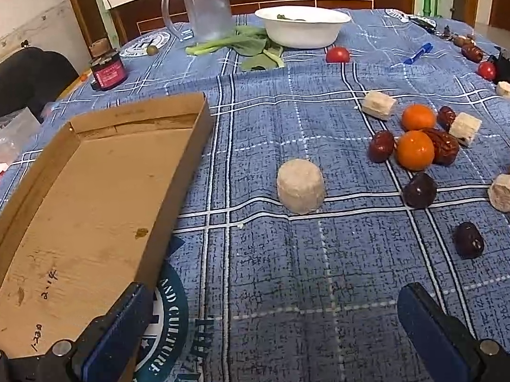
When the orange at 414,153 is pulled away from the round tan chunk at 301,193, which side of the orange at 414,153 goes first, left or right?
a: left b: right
b: right
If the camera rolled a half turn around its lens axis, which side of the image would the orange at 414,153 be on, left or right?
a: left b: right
a: left
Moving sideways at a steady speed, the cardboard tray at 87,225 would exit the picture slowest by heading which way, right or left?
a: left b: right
b: right
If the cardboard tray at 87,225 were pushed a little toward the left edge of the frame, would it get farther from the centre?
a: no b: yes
b: yes
